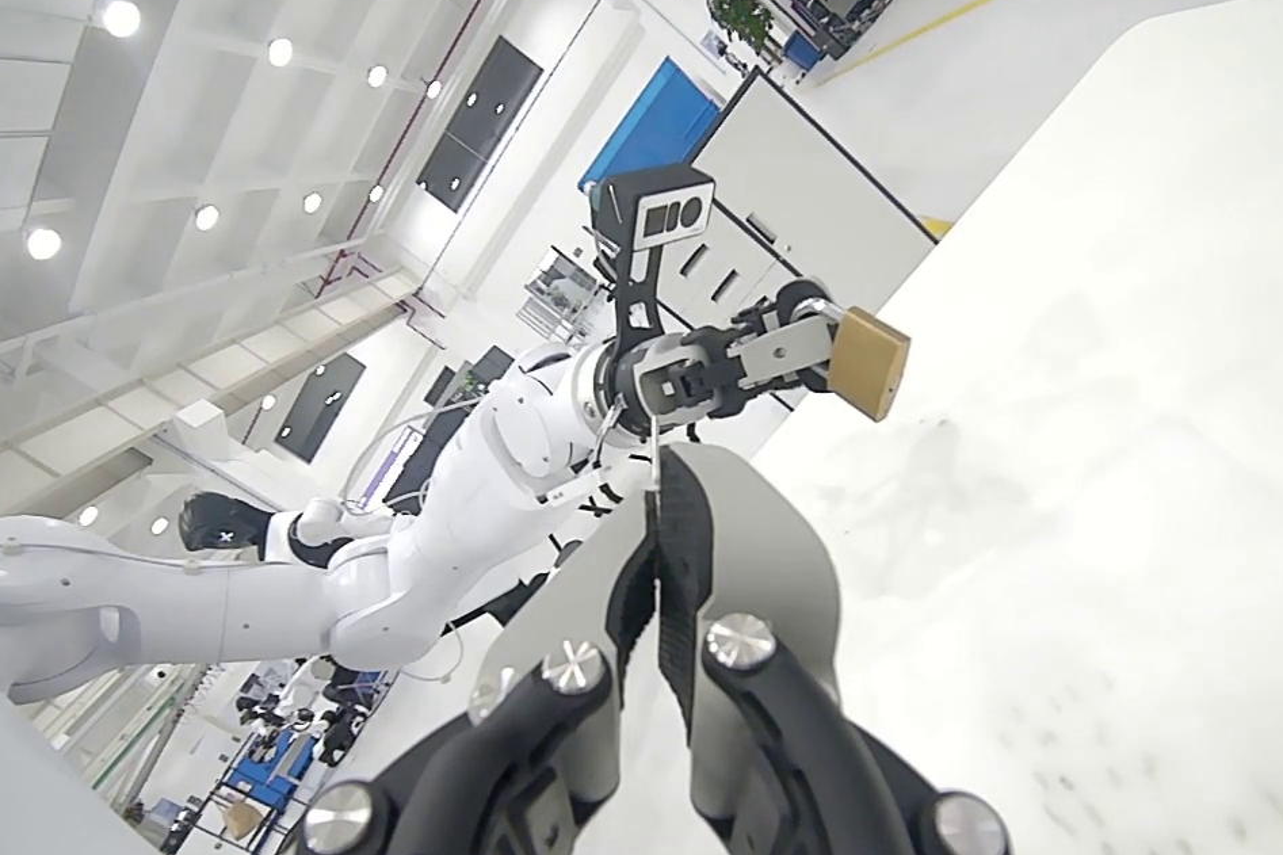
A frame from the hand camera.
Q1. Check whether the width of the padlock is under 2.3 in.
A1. Yes.

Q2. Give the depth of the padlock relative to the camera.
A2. Around 11.5 in.

